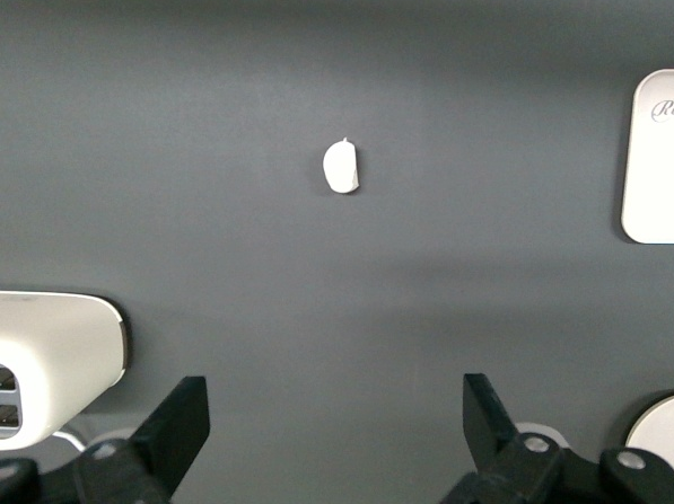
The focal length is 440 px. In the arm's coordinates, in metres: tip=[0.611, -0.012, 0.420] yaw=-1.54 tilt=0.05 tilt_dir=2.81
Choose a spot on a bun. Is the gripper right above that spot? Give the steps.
Bun: pixel (341, 166)
Spot straight below the gripper: (363, 242)
Offset right in the image ≈ -0.024 m
Offset up in the image ≈ 0.100 m
Image right, in the arm's axes = (cos(yaw), sin(yaw)) = (cos(-1.54), sin(-1.54)) = (0.031, -1.000)
Image up, in the arm's axes = (-sin(yaw), cos(yaw)) = (1.000, 0.031)
Move = offset right * image right + offset up * image up = -0.024 * (0.031, -1.000) + 0.100 * (1.000, 0.031) = (0.099, 0.027) m
New position = tip + move = (0.611, -0.012) + (0.099, 0.027) = (0.710, 0.015) m
Length of the move = sqrt(0.099^2 + 0.027^2) = 0.103 m
Lined up (within 0.02 m)? 0.103 >= 0.02, so no
